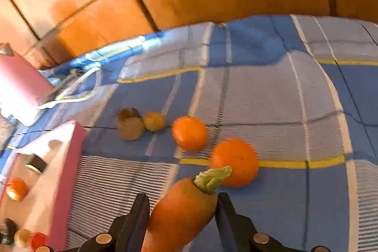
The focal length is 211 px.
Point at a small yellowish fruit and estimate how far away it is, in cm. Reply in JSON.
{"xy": [154, 121], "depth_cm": 24.7}
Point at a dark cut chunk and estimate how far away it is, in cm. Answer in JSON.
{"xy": [130, 124], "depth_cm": 25.1}
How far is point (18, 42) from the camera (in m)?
0.512
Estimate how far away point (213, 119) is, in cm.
23.7
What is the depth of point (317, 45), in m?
0.236
